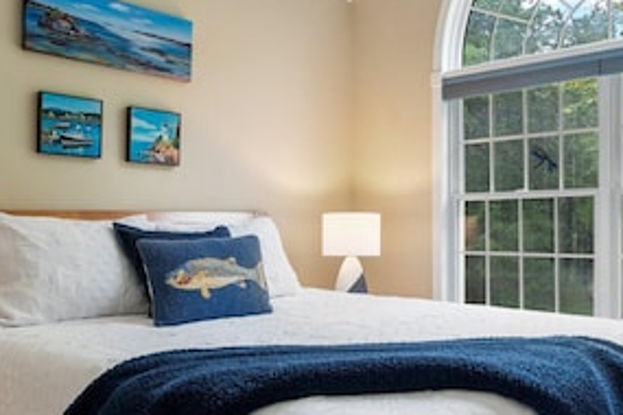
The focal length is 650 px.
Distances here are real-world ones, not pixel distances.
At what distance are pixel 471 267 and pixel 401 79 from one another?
4.10ft

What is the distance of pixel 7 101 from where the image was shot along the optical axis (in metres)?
2.95

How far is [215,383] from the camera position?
1311mm

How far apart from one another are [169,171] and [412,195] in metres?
1.44

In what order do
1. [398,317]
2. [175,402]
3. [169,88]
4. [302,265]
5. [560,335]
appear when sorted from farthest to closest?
[302,265], [169,88], [398,317], [560,335], [175,402]

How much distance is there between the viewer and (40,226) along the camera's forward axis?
258 cm

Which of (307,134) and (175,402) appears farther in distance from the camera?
(307,134)

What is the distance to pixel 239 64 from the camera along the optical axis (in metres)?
3.77

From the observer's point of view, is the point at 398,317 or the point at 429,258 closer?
the point at 398,317

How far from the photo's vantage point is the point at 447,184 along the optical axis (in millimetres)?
3866

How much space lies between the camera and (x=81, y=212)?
3.10m

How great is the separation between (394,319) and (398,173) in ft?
6.27

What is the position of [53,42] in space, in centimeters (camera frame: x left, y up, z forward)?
(109, 71, 303)

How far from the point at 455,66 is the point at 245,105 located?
1260 millimetres

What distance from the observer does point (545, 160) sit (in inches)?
137

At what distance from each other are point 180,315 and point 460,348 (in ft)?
3.65

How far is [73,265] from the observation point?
250cm

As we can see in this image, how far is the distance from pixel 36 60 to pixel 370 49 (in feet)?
6.70

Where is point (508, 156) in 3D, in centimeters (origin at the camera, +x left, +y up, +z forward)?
(-114, 30, 366)

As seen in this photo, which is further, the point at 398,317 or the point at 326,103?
the point at 326,103

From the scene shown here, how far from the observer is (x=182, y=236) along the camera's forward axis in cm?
277

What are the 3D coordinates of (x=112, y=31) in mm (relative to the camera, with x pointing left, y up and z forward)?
(898, 812, 3208)

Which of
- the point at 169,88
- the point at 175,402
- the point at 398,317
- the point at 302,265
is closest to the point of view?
the point at 175,402
